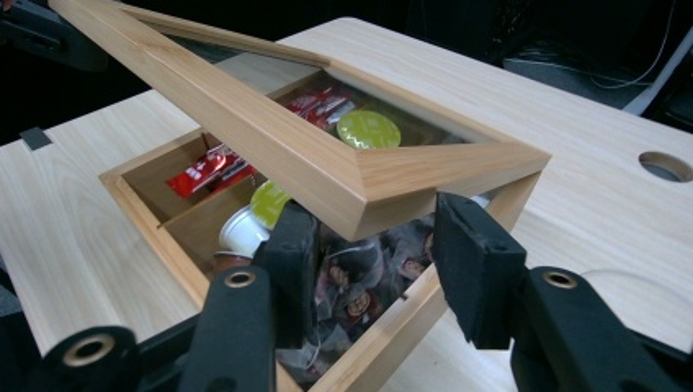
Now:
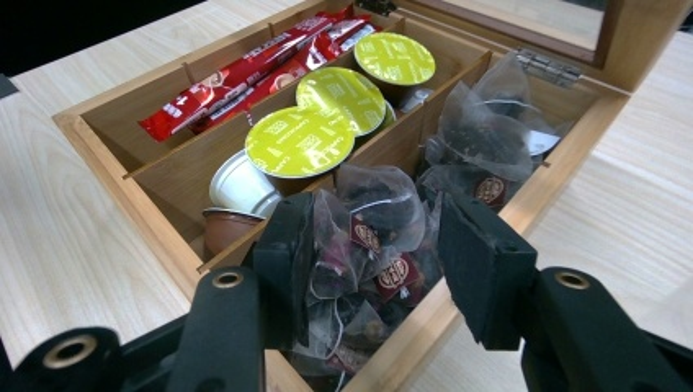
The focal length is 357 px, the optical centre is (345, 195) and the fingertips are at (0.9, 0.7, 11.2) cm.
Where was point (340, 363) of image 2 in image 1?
[317, 373]
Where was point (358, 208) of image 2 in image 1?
[334, 253]
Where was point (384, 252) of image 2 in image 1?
[353, 287]
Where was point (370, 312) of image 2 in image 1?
[341, 333]
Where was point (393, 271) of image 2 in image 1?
[358, 302]
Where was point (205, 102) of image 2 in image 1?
[218, 166]
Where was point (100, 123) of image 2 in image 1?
[135, 181]
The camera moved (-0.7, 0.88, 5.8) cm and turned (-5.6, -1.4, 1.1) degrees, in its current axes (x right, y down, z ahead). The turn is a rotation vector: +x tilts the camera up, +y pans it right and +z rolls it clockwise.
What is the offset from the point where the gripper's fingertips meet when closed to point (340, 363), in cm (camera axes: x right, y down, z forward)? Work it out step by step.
Match in image 1: (317, 373)
Lens distortion: small
Corrected for the turn = (317, 373) rotated by (5.6, 1.4, -1.1) degrees = (330, 332)
Shift in y = 332 - 363 = -31 px
Pixels from centre = 332 - 195 = 137 px
Depth = (focal length * move down - pixels from centre * move ahead) / shift = (357 * 0.88 - 137 * 5.8) / (-31) = (314.16 - 794.6) / (-31) = -480.44 / (-31) = 15.5 cm
Right of the camera = (x - centre x) * depth / focal length = (340 - 345) * 15.5 / 357 = -0.2 cm
Down from the camera = (y - centre y) * depth / focal length = (363 - 195) * 15.5 / 357 = 7.3 cm
Offset = (right, down, depth) - fingertips = (-0.2, 7.3, 15.5) - (0.9, 0.7, 11.2) = (-1.1, 6.6, 4.3) cm
Between the fingers? no
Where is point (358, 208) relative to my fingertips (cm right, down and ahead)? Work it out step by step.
Match in image 1: (334, 253)
Lens distortion: small, but the shift is too small to rely on once the turn is undone
Depth by eye ≈ 17.1 cm
Right of the camera = (x - centre x) * depth / focal length = (358 - 345) * 17.1 / 357 = 0.6 cm
Down from the camera = (y - centre y) * depth / focal length = (208 - 195) * 17.1 / 357 = 0.6 cm
Offset = (right, down, depth) - fingertips = (0.6, 0.6, 17.1) - (0.9, 0.7, 11.2) = (-0.3, -0.1, 5.9) cm
Between the fingers? no
